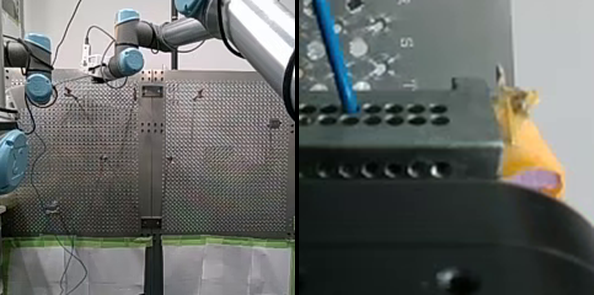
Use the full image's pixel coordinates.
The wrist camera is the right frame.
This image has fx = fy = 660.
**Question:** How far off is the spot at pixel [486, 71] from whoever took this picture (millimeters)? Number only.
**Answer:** 322

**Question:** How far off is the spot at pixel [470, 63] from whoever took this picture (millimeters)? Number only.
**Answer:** 320

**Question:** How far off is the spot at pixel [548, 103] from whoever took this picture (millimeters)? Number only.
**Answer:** 331

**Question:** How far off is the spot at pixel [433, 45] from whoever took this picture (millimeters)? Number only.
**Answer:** 316

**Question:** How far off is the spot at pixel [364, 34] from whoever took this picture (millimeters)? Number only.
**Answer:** 311

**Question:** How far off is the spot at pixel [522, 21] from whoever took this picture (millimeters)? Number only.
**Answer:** 327

